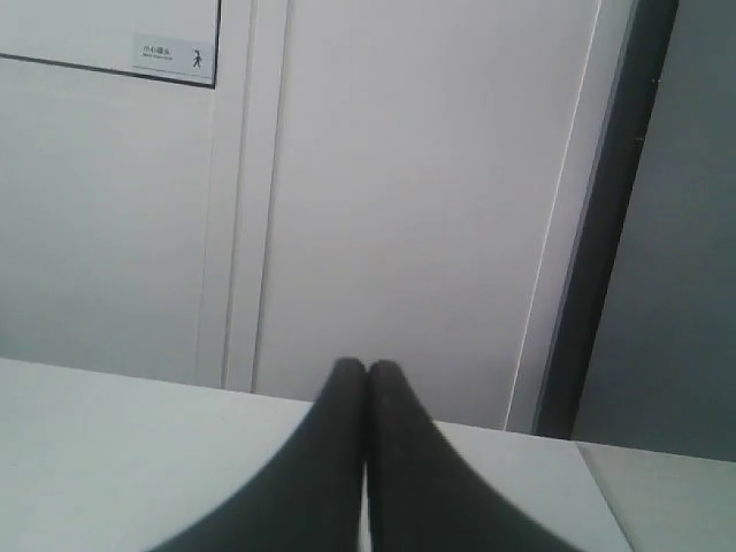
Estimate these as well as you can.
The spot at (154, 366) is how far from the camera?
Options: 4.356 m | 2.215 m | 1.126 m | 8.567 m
1.126 m
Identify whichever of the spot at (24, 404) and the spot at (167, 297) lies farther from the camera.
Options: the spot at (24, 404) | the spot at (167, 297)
the spot at (167, 297)
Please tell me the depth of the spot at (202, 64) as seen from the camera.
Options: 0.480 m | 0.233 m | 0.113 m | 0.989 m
0.989 m
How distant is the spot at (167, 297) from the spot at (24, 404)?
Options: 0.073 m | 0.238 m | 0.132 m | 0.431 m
0.431 m
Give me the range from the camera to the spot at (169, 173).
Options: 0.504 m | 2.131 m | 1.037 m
1.037 m
